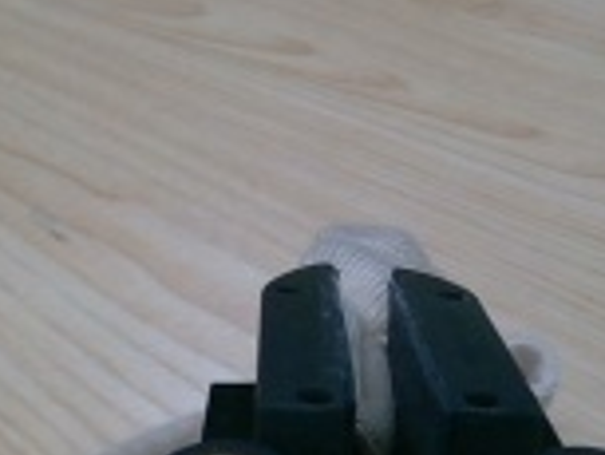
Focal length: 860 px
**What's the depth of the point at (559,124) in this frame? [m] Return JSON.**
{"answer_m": 0.270}

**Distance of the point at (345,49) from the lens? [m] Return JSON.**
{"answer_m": 0.304}

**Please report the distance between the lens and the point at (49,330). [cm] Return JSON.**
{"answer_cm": 21.5}

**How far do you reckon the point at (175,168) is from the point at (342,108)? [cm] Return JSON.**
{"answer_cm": 5.7}

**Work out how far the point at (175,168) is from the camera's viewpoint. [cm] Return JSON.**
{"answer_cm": 26.0}

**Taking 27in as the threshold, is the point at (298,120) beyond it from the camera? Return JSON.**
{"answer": false}

